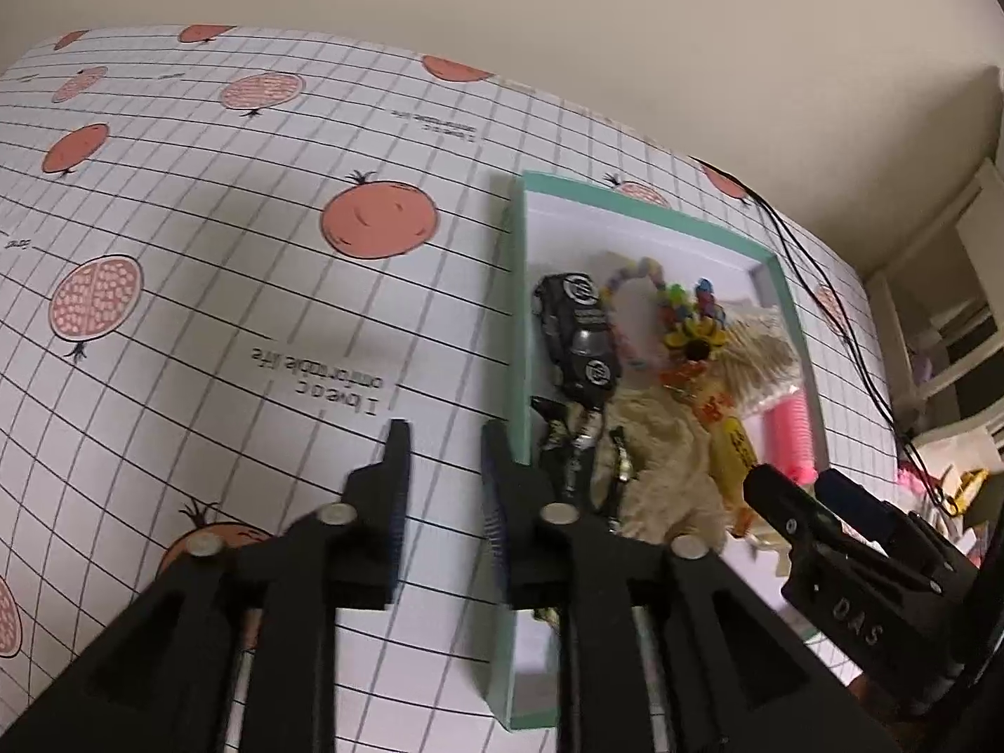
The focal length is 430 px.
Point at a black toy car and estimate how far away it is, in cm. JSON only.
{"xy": [570, 311], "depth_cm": 20.2}
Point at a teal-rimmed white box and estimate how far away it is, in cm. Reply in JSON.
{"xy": [507, 690], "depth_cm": 11.8}
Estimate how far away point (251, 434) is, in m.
0.180
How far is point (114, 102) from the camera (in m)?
0.276
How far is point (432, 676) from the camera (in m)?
0.141
